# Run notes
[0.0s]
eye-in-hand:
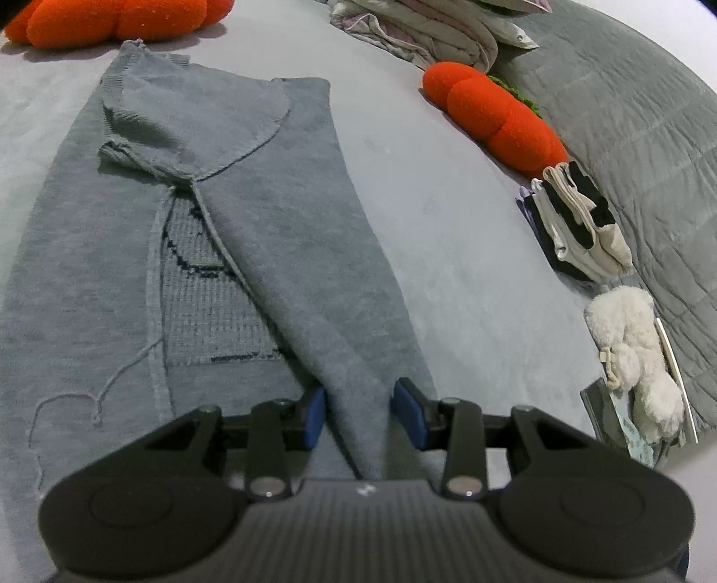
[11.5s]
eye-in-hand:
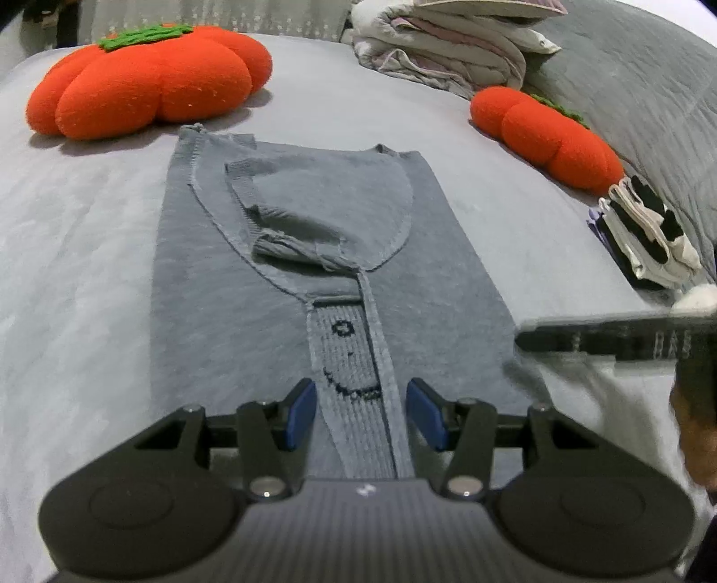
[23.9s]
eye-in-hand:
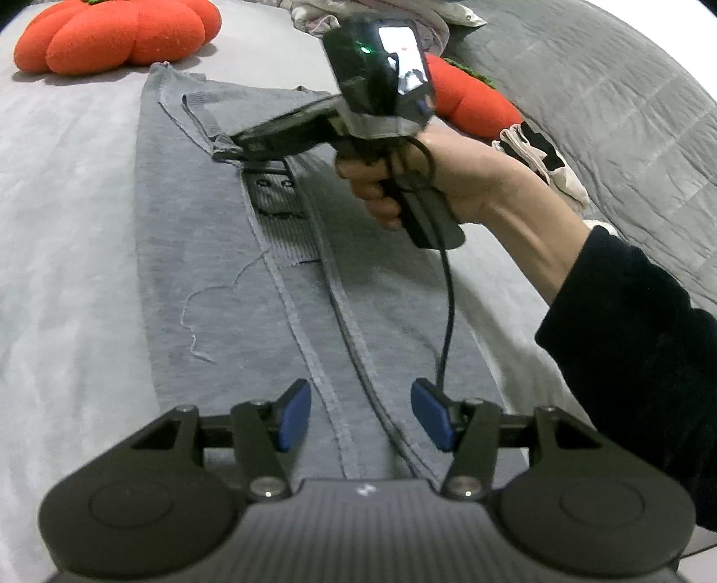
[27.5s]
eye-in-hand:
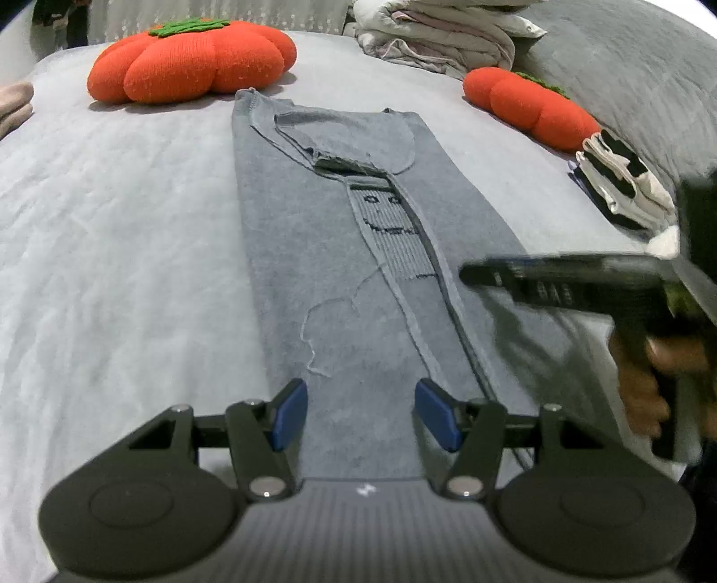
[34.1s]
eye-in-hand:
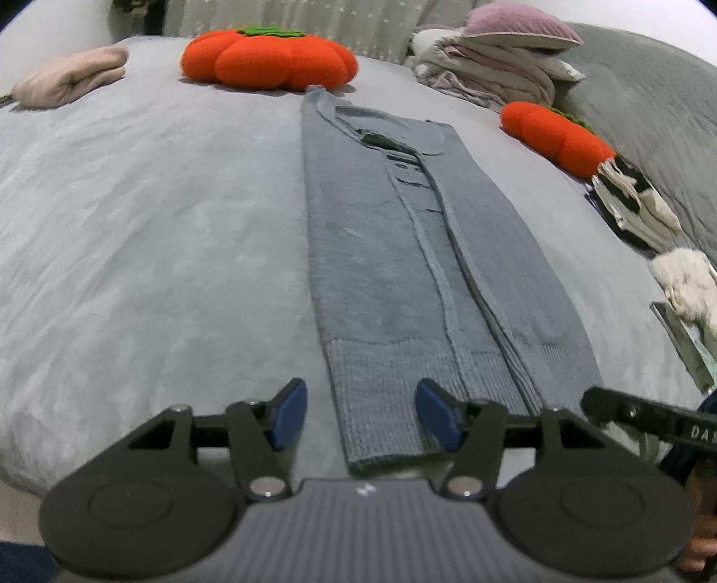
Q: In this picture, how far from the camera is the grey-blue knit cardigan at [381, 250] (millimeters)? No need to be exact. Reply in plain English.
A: 239 millimeters, roughly.
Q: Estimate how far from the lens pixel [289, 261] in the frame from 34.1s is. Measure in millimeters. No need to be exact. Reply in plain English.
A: It's about 216 millimeters away.
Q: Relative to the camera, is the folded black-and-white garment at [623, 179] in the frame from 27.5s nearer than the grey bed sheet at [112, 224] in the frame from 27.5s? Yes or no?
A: no
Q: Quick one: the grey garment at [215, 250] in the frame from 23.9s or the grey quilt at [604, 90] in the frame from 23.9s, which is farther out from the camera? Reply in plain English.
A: The farther one is the grey quilt.
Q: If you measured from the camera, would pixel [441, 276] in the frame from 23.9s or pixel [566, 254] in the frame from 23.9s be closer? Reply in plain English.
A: Pixel [566, 254] in the frame from 23.9s, I think.
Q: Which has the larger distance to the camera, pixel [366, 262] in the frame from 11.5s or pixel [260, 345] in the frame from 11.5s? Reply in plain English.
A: It would be pixel [366, 262] in the frame from 11.5s.
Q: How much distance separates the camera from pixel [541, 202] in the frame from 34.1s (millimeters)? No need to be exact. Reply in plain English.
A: Approximately 457 millimeters.
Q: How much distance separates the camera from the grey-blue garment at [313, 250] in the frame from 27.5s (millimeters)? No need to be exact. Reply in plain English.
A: Close to 227 millimeters.
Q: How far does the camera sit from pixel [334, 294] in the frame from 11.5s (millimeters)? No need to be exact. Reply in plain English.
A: Somewhere near 204 millimeters.
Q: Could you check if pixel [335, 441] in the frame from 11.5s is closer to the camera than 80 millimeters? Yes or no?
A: no
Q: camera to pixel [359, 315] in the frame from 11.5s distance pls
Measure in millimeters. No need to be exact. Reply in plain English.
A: About 205 millimeters from the camera.
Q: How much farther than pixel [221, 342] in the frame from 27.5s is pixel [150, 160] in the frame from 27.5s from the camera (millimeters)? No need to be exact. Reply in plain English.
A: 89 millimeters, approximately.
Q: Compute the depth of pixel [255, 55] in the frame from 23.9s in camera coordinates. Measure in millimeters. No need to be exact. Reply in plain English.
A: Estimated at 471 millimeters.
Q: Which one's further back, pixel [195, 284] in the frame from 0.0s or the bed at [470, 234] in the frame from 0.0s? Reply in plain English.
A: The bed at [470, 234] in the frame from 0.0s is more distant.
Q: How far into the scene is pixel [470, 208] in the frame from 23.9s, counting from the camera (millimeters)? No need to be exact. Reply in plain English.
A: Looks like 234 millimeters.
